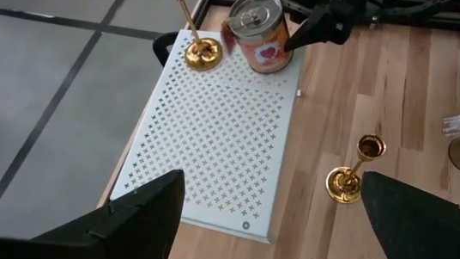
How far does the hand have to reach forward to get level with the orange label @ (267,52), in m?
0.312 m
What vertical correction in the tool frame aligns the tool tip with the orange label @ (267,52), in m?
up 0.038 m
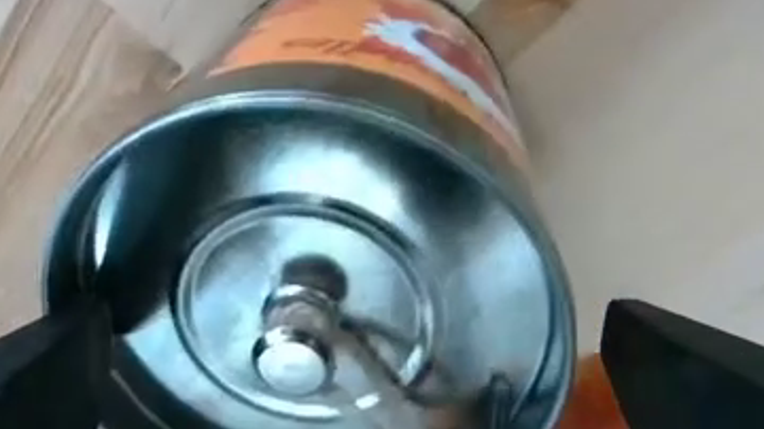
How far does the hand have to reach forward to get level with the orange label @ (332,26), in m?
0.017 m
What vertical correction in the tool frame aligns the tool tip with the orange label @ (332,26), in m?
up 0.046 m
